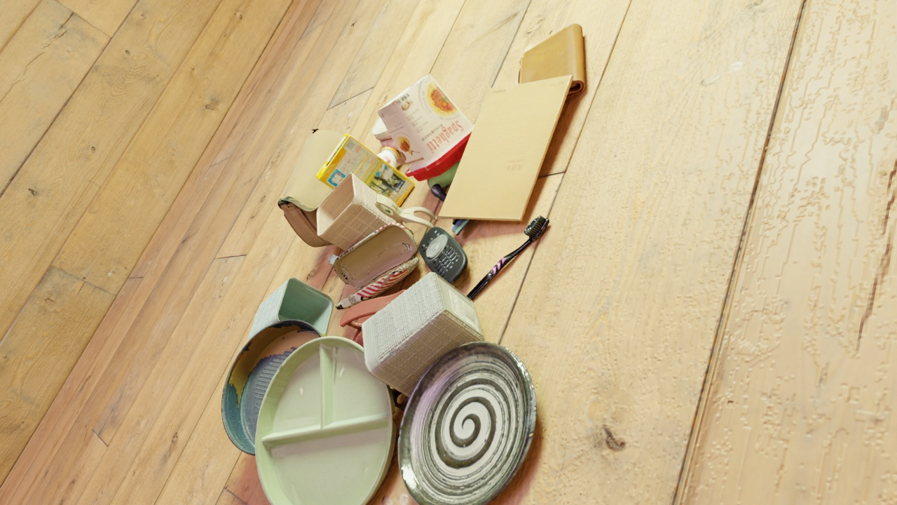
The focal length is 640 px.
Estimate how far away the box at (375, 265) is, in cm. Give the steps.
Edges: (336, 305), (416, 254)
Real size ≈ 14.0 cm
Apparent size = √((416 − 336)² + (305 − 254)²) = 95 px
Distance from the camera = focal length × real size ÷ apparent size = 640 × 14.0 ÷ 95 = 94.3 cm
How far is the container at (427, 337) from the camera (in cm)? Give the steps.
Edges: (370, 371), (468, 297)
Real size ≈ 14.3 cm
Apparent size = √((468 − 370)² + (371 − 297)²) = 123 px
Distance from the camera = focal length × real size ÷ apparent size = 640 × 14.3 ÷ 123 = 74.4 cm
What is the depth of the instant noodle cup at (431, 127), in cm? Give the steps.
Edges: (397, 95), (450, 168)
Real size ≈ 13.5 cm
Apparent size = √((450 − 397)² + (168 − 95)²) = 90 px
Distance from the camera = focal length × real size ÷ apparent size = 640 × 13.5 ÷ 90 = 96.0 cm
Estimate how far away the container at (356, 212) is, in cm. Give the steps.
Edges: (316, 233), (383, 196)
Real size ≈ 12.1 cm
Apparent size = √((383 − 316)² + (233 − 196)²) = 77 px
Distance from the camera = focal length × real size ÷ apparent size = 640 × 12.1 ÷ 77 = 100.6 cm
